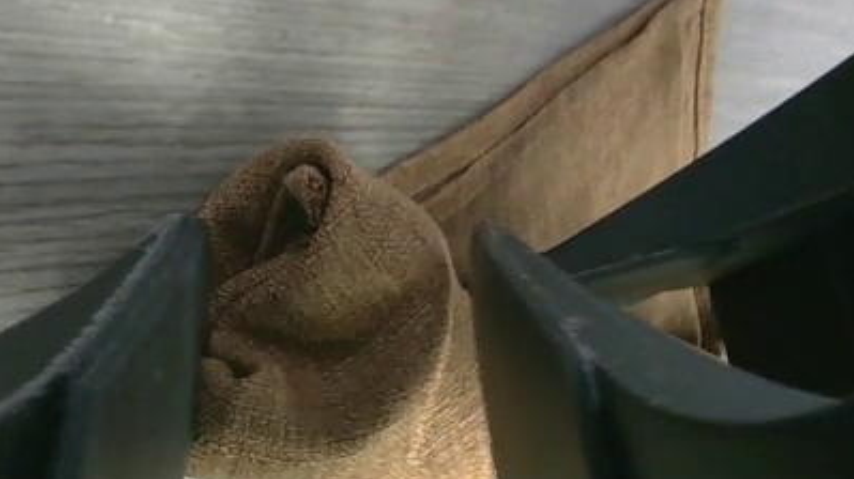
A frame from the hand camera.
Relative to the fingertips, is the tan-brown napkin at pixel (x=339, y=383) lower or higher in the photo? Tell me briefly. In the photo, the tan-brown napkin at pixel (x=339, y=383) appears lower than the fingertips.
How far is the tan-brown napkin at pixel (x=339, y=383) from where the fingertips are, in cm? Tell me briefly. About 2.5 cm.
